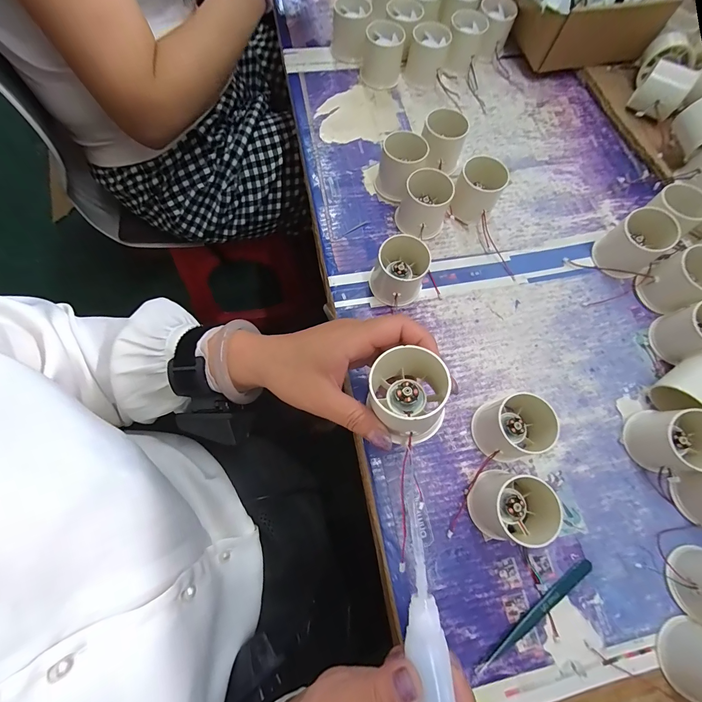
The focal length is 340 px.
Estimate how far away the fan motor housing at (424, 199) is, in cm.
37.6
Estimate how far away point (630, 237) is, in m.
0.331
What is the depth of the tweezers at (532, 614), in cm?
27.5
